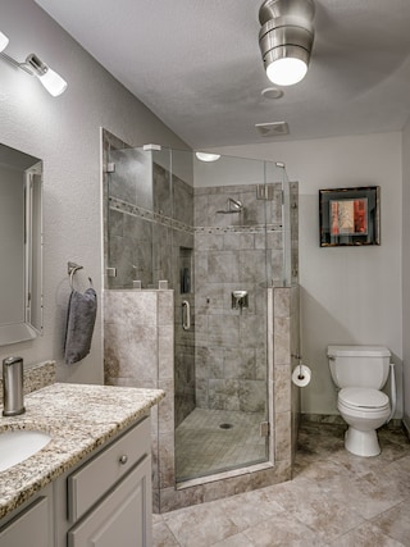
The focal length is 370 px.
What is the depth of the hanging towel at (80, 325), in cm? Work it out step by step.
Endpoints: (85, 289), (77, 363)
Physical size ≈ 35.7 cm
Apparent size = √((85 − 77)² + (363 − 289)²) = 74 px
Distance = focal length × physical size ÷ apparent size = 370 × 35.7 ÷ 74 = 178.5 cm
